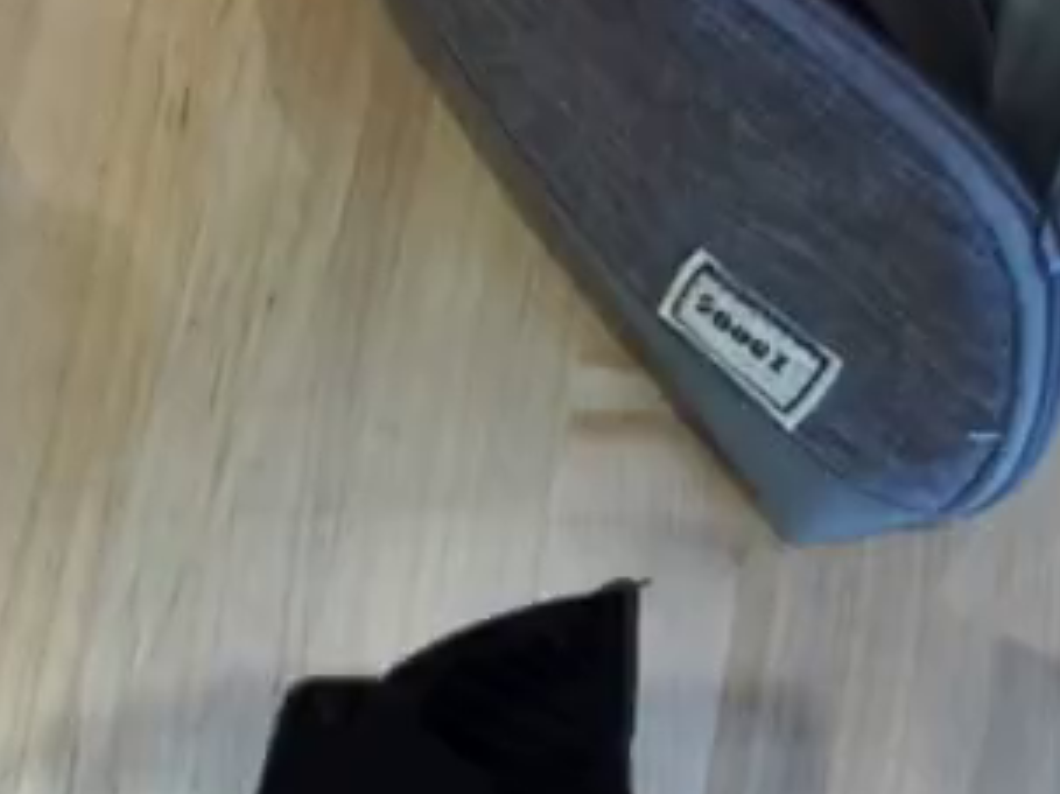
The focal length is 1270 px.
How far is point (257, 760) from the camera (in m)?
0.27
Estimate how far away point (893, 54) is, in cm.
20.8
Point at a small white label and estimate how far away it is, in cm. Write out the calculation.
Pixel: (739, 334)
Edges: (674, 281), (821, 400)
Size in the image = √((821 − 674)² + (400 − 281)²) = 189 px
True size ≈ 3.8 cm
Depth = focal length × true size / size in the image = 1270 × 3.8 / 189 = 25.5 cm
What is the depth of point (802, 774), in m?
0.28
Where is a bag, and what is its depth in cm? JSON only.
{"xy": [792, 110], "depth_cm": 21.8}
